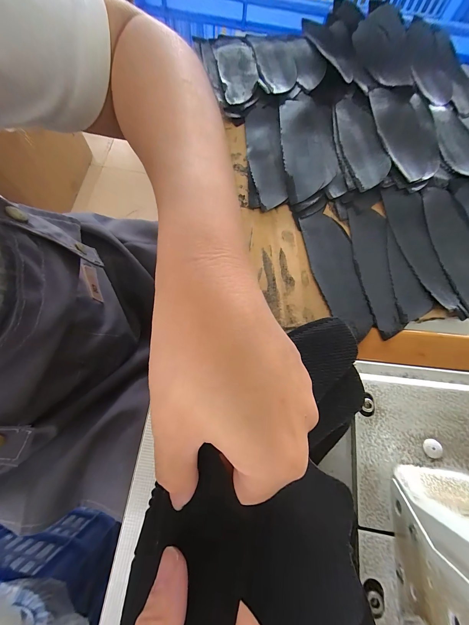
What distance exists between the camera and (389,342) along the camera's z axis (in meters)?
0.211

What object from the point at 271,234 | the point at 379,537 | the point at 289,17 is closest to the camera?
the point at 379,537

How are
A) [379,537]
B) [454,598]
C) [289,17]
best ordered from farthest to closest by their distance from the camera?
[289,17], [379,537], [454,598]

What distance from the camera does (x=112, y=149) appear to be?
1.188 meters

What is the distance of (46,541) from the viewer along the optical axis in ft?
1.277

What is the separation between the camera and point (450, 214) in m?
0.252

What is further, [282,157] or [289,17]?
[289,17]

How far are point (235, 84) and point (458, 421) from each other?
1.312 feet

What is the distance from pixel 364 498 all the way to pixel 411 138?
1.146ft

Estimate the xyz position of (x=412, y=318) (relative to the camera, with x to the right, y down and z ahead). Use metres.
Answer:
(0.157, 0.005, 0.217)

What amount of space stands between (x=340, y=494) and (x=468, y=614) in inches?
2.23

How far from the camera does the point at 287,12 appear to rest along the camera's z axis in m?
0.330

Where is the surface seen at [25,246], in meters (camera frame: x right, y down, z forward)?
(-0.162, -0.051, 0.191)

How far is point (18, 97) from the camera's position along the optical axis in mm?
149

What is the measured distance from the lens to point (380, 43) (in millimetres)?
323

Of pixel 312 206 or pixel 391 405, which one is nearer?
pixel 391 405

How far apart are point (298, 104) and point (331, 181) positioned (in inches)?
4.32

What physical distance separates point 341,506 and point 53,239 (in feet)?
0.949

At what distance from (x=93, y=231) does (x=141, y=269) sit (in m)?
0.089

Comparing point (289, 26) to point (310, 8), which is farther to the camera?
point (289, 26)

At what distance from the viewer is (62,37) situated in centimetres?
14.0

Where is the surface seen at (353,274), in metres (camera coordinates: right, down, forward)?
(0.112, -0.036, 0.233)

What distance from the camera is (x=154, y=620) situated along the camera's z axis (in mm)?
99
